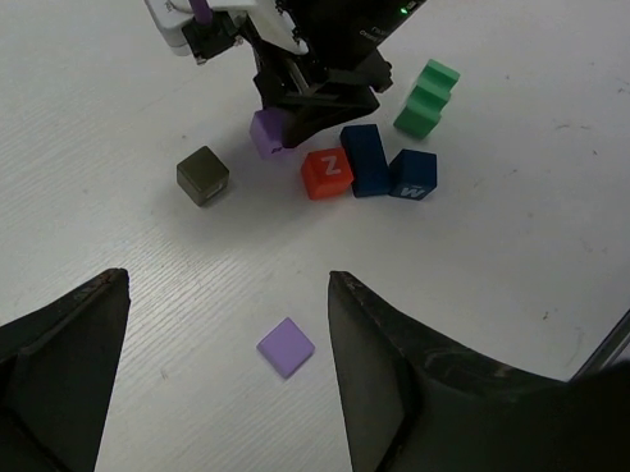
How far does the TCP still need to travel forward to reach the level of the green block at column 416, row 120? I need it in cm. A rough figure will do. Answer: Around 25 centimetres to go.
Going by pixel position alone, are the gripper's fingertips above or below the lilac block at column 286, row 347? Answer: In the photo, the gripper's fingertips are above the lilac block at column 286, row 347.
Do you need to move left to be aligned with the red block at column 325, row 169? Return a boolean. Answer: false
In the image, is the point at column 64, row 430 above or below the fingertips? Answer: In the image, the point at column 64, row 430 is below the fingertips.
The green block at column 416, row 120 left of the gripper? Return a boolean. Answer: false
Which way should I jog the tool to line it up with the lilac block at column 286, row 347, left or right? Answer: Easy: right.
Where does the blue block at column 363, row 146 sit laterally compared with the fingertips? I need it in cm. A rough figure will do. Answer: 10 centimetres right to line up with the blue block at column 363, row 146.
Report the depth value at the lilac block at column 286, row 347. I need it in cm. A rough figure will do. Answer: The camera is 35 centimetres from the lilac block at column 286, row 347.
